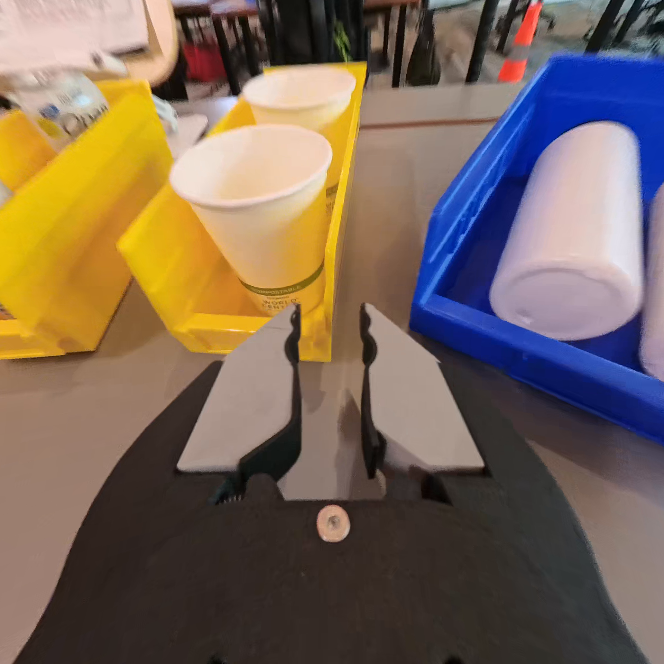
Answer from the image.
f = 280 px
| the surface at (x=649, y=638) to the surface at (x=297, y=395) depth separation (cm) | 4 |
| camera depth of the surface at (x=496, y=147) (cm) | 19 |
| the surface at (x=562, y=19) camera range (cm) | 378 |
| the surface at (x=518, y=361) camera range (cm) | 15 |
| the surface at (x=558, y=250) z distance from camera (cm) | 16 |
